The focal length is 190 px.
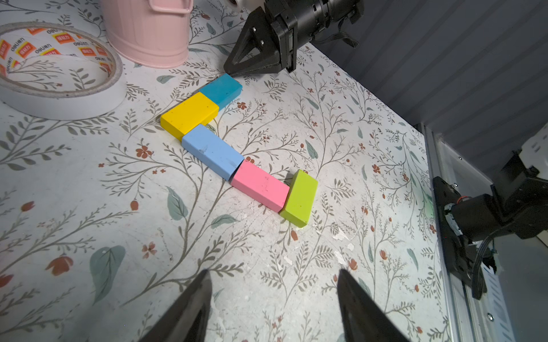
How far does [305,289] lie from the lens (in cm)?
18.8

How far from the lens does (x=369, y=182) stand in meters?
0.32

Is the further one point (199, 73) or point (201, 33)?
point (201, 33)

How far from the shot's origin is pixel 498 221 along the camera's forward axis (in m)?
0.29

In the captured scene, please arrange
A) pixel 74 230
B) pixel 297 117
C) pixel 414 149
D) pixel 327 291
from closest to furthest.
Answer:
pixel 74 230
pixel 327 291
pixel 297 117
pixel 414 149

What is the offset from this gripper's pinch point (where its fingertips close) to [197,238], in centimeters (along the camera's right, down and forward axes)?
(-6.7, 0.5, 7.4)

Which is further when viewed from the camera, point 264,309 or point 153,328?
point 264,309

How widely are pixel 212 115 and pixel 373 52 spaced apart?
0.49m

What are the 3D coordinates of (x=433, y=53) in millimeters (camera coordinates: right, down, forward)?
(381, -262, 457)

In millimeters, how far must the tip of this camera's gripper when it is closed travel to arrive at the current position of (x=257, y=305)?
90

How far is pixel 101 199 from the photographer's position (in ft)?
0.50

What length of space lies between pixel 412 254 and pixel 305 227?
0.18 m

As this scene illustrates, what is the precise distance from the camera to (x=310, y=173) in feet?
0.88

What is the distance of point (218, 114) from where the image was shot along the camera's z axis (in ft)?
0.82

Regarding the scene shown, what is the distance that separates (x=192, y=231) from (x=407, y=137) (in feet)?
1.68

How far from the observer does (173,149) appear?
0.656 ft

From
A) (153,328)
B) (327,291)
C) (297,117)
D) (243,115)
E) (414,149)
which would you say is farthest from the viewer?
(414,149)

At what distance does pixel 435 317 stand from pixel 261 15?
42.6cm

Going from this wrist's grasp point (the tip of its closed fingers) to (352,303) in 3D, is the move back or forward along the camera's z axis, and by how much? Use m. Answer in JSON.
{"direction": "back", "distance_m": 0.019}

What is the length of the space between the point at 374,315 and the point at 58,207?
8.18 inches

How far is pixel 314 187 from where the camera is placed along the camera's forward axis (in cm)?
23.7

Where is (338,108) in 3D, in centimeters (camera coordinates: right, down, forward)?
(13.2, -12.0, 39.1)

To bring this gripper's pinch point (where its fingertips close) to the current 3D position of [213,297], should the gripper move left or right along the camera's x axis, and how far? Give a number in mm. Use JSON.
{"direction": "left", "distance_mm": 48}

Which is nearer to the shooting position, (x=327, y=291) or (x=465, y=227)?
(x=327, y=291)

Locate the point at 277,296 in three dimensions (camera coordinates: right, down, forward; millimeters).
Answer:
(4, 107, 174)

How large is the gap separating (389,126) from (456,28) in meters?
0.23

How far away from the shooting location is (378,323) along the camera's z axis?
0.208 feet
